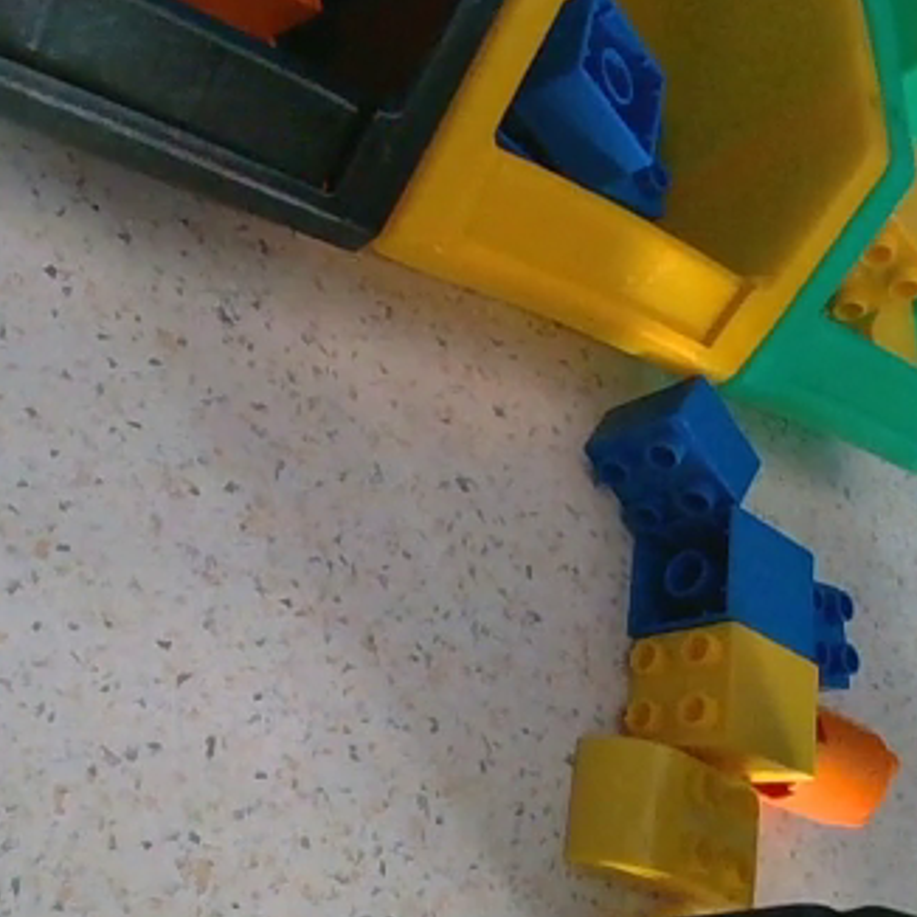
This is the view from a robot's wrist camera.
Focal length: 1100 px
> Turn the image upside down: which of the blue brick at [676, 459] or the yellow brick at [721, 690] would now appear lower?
The blue brick
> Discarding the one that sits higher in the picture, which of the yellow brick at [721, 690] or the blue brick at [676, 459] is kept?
The yellow brick
